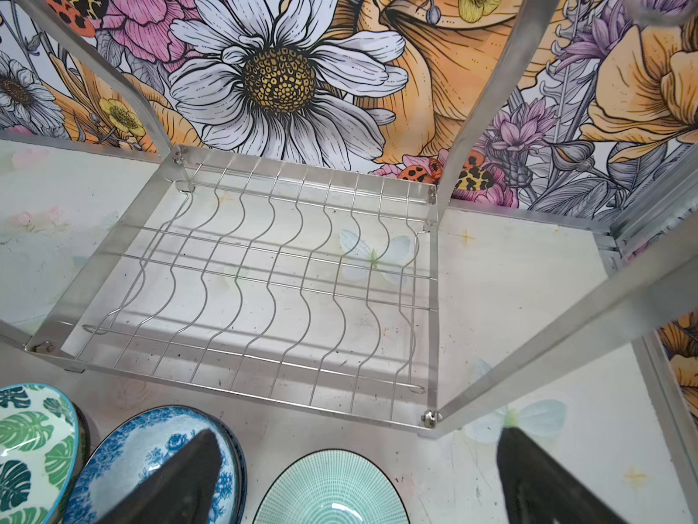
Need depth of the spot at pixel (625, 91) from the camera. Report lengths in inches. approximately 13.7 inches
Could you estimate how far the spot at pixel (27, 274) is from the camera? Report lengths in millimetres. approximately 384 millimetres
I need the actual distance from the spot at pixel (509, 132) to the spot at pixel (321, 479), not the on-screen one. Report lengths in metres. approximately 0.449 metres
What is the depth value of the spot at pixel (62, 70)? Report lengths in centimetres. approximately 46.1 centimetres
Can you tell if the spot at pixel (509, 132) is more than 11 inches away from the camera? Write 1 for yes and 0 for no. 1
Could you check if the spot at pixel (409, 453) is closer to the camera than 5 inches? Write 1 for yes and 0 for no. 0
